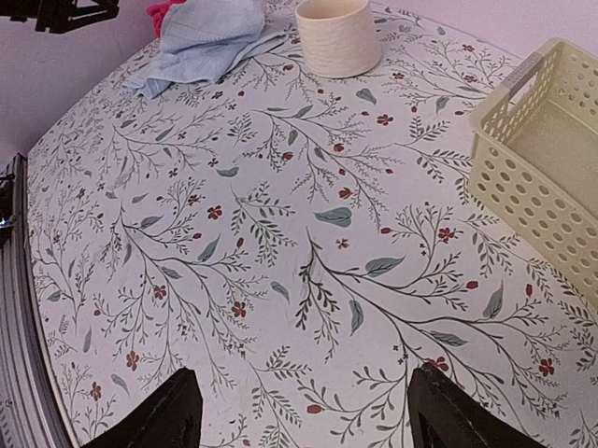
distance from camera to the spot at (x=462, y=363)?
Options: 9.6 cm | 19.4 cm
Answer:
19.4 cm
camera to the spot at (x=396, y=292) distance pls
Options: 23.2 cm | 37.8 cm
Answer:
23.2 cm
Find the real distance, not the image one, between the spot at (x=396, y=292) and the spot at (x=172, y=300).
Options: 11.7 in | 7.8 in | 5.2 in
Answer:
7.8 in
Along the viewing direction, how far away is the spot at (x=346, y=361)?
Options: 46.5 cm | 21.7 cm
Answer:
21.7 cm
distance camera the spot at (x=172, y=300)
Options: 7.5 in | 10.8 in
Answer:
10.8 in
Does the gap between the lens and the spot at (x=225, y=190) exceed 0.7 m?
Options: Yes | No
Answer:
No
